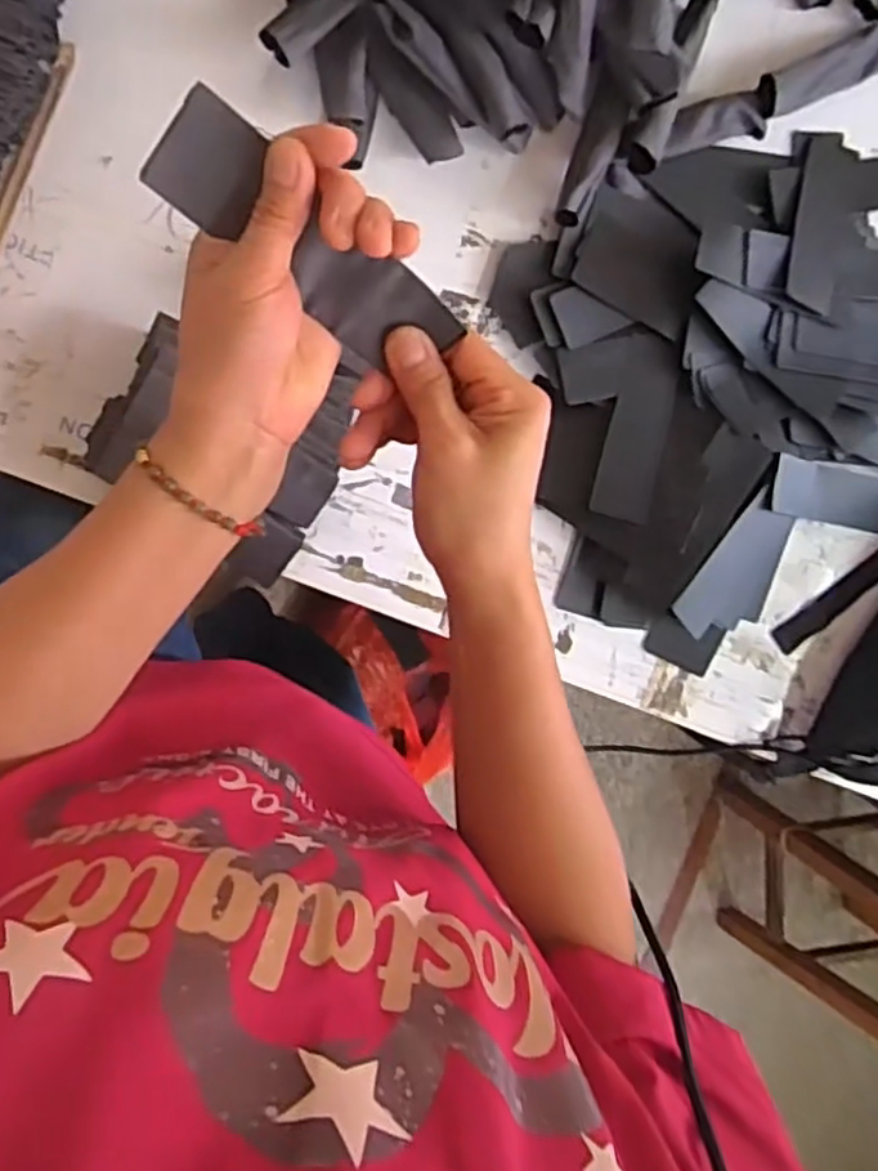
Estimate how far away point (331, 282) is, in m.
0.37
